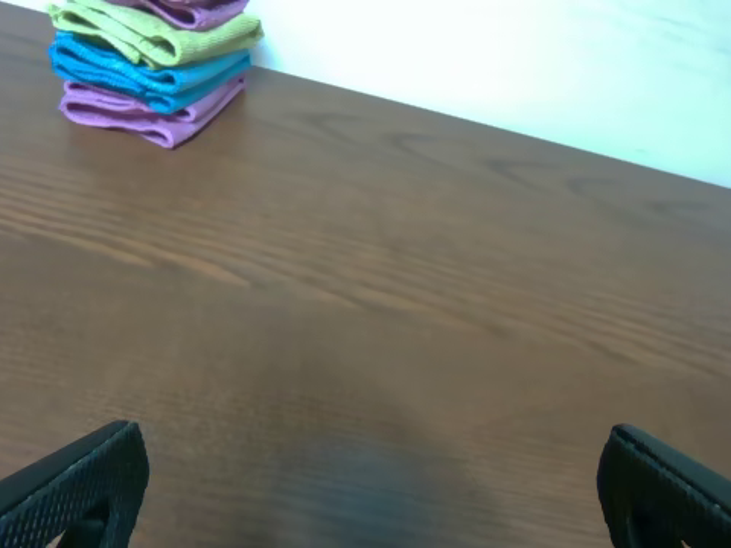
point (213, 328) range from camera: 11 inches
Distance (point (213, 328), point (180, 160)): 7 inches
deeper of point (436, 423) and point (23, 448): point (436, 423)
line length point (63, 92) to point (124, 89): 4 inches
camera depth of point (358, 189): 17 inches
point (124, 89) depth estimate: 15 inches
